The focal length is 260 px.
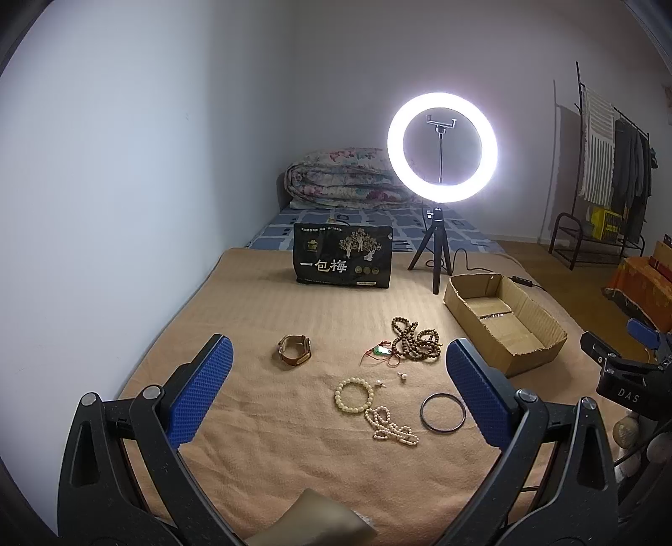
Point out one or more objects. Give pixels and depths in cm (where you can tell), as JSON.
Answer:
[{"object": "tripod", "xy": [442, 149], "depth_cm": 52.3}, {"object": "tan blanket", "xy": [261, 319], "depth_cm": 50.3}, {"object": "brown watch", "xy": [295, 351], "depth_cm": 42.9}, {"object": "folded quilt", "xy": [340, 177], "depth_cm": 129.7}, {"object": "cream bead bracelet", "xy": [354, 393]}, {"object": "brown bead necklace", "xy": [416, 339]}]

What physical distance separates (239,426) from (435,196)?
60.0 cm

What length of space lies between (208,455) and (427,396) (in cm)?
32.3

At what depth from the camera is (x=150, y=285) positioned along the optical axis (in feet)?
1.40

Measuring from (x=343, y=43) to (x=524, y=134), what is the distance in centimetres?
154.3

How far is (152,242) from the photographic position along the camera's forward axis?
43.1 centimetres

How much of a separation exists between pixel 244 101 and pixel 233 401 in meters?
0.94

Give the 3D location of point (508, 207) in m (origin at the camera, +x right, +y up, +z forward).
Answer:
(1.424, 0.479, 1.767)

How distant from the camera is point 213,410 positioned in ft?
1.00

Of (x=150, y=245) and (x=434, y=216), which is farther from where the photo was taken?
(x=434, y=216)

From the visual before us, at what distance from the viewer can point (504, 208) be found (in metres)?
1.78

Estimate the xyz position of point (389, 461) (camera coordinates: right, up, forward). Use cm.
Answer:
(6.5, -24.3, 24.7)

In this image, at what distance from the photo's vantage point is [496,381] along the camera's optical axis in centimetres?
7.1

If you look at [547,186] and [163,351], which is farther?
[547,186]

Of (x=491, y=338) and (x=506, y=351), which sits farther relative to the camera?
(x=491, y=338)

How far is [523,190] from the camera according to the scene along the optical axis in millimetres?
1684

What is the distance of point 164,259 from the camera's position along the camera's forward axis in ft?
1.56

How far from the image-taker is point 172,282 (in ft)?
1.66
